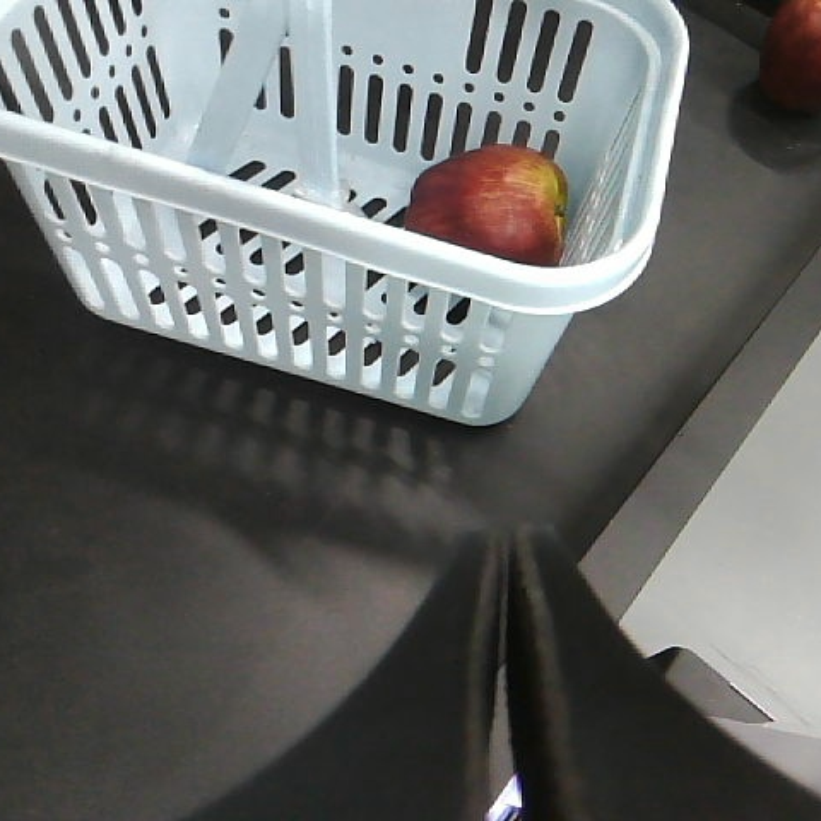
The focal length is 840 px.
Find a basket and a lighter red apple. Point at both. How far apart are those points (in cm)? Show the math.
Basket: pixel (137, 112), depth: about 42.5 cm
Lighter red apple: pixel (495, 200), depth: about 39.4 cm
Offset in the image plane: about 18.5 cm
Depth offset = 42.5 - 39.4 = 3.1 cm
Total distance = sqrt(offset in the image plane^2 + depth offset^2) = sqrt(18.5^2 + 3.1^2) = 18.8 cm
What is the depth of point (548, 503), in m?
0.401
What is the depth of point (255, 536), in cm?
36.6
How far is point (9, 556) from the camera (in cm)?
34.4
